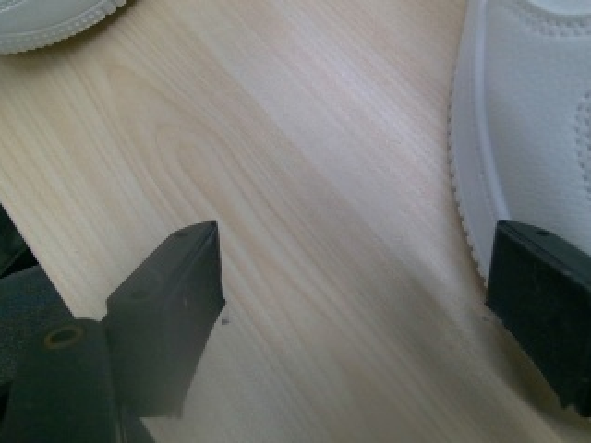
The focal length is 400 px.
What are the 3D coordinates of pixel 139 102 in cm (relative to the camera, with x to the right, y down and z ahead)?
(-6.5, -5.0, 17.1)

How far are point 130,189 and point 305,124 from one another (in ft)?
0.248

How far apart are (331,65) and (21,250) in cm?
37.2

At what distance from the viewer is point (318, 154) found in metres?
0.154

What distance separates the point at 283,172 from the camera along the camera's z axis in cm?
15.6

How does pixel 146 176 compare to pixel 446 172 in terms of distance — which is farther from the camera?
pixel 146 176

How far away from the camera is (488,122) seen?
11.4 centimetres

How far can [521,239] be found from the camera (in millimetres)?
82

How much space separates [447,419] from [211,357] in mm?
87

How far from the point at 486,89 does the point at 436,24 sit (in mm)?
54

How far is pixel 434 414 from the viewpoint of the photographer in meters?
0.134

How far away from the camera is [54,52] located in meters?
0.182

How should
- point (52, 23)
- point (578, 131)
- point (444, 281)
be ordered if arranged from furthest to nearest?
point (52, 23), point (444, 281), point (578, 131)

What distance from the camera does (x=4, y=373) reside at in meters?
0.273

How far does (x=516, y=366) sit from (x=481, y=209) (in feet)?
0.187

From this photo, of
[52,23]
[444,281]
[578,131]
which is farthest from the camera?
[52,23]

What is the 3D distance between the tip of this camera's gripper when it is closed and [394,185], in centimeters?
4.7

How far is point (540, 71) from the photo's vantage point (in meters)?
0.098

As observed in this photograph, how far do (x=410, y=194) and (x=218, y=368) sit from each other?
3.77 inches

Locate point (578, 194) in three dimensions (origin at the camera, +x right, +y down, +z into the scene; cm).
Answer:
(6.6, -0.6, 8.9)

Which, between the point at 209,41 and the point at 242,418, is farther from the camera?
the point at 209,41

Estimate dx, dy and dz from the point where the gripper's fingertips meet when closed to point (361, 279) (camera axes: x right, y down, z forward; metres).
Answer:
(0.009, 0.013, 0.033)

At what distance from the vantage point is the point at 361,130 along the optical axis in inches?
6.01

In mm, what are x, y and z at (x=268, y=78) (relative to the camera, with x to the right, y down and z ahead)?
(-10, -58, 162)

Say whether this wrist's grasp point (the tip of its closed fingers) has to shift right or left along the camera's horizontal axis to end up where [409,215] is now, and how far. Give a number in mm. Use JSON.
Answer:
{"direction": "right", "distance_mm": 26}

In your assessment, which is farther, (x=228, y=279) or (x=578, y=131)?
(x=228, y=279)

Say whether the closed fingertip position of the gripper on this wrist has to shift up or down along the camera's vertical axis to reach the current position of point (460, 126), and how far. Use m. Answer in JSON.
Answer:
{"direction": "up", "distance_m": 0.041}
